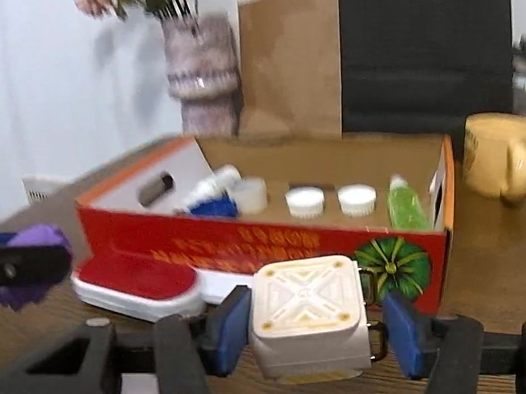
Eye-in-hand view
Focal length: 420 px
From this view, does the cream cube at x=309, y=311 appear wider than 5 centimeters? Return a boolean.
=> false
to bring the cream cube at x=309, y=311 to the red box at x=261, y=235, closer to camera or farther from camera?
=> farther
